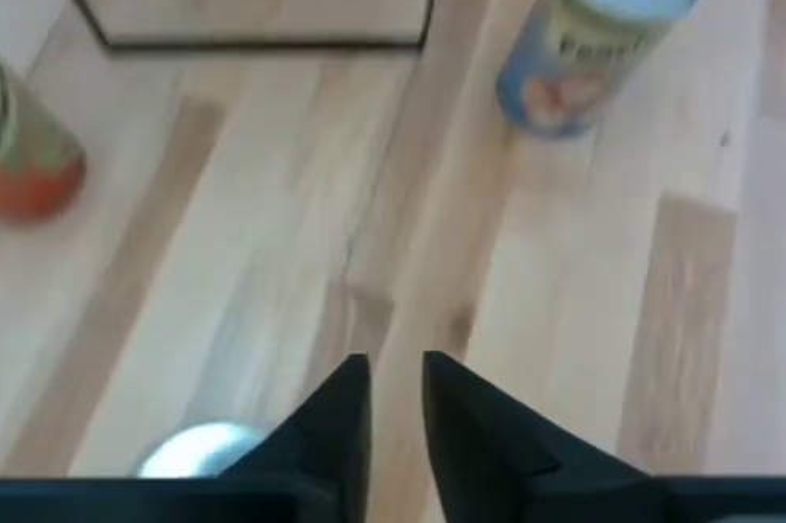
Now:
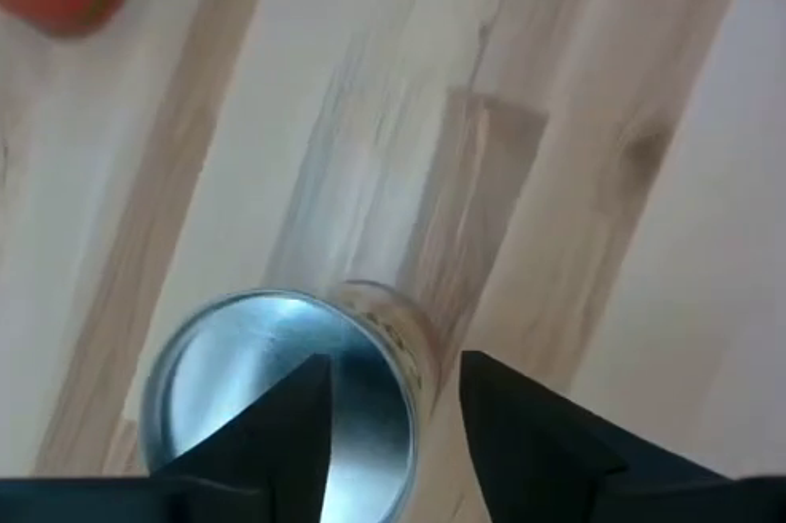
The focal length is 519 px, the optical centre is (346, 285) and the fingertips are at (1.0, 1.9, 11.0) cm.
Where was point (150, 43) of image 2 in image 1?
[92, 238]
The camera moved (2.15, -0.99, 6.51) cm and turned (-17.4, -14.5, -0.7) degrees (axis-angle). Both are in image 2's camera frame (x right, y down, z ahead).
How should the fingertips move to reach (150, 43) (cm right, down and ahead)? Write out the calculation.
In image 1: (92, 238)
Lens distortion: small
Corrected for the turn = (92, 238) rotated by (17.4, 14.5, 0.7) degrees = (230, 78)
Parallax in x = 230 - 150 = 80 px
Pixels from centre = 230 - 346 = -116 px
Depth = (focal length × move right - pixels from centre × move ahead) / parallax = (519 × 2.15 - (-116) × 6.51) / 80 = (1115.85 - (-755.16)) / 80 = 1871.01 / 80 = 23.4 cm
Right of the camera ≈ -9.0 cm
Down from the camera ≈ -11.1 cm
Offset = (right, down, depth) - fingertips = (-9.0, -11.1, 23.4) - (1.0, 1.9, 11.0) = (-10.0, -13.0, 12.4) cm
Between the fingers? no
